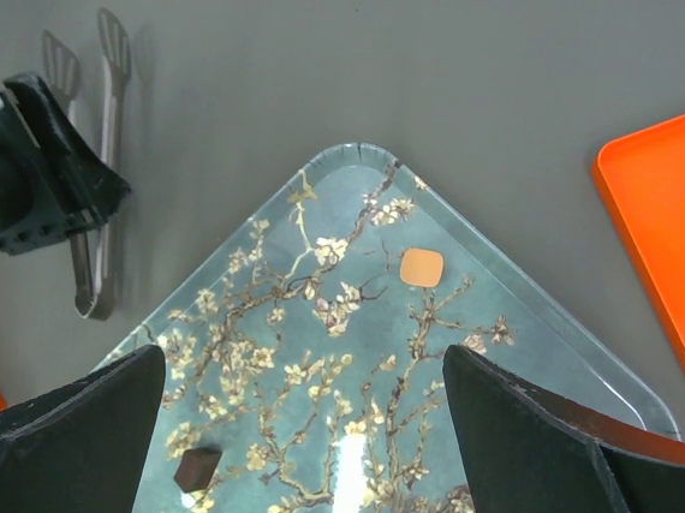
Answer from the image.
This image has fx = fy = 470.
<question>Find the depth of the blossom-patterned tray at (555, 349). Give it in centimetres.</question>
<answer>Roughly 30.0cm.</answer>
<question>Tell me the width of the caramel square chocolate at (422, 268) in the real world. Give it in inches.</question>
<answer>Close to 1.1in.</answer>
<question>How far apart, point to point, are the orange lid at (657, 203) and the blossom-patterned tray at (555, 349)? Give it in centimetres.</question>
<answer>Somewhere around 11.7cm.</answer>
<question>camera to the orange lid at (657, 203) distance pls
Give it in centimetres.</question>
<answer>That's 30.3cm.</answer>
